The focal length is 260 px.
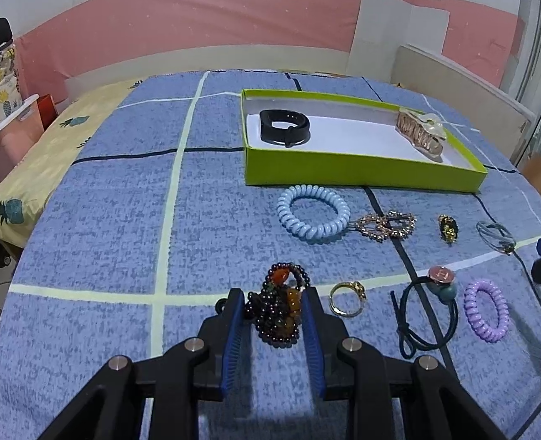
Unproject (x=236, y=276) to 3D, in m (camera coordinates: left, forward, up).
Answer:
(0.020, 0.145, -0.033)

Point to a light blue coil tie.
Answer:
[314, 212]

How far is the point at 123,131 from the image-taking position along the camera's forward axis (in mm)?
264

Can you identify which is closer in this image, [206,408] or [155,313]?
[206,408]

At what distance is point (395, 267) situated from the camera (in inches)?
6.15

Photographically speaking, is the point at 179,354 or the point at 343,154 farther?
the point at 343,154

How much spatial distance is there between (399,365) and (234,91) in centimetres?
39.0

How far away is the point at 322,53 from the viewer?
1.212 m

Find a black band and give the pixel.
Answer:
(283, 127)

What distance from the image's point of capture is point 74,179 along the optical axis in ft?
0.646

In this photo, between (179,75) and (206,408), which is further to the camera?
(179,75)

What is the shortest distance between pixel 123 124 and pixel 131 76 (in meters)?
1.277

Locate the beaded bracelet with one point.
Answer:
(279, 309)

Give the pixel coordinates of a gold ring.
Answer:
(346, 297)

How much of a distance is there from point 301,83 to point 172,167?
0.973ft

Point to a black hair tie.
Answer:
(427,318)

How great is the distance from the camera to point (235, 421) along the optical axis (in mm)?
89

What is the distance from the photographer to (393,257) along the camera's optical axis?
0.162m

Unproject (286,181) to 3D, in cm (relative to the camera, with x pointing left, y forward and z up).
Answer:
(-1.3, 20.0, 3.0)

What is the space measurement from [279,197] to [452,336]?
159 mm

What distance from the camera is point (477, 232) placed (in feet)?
0.622

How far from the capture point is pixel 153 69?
1.151 metres

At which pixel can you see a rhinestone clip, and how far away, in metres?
(387, 225), 0.181 metres
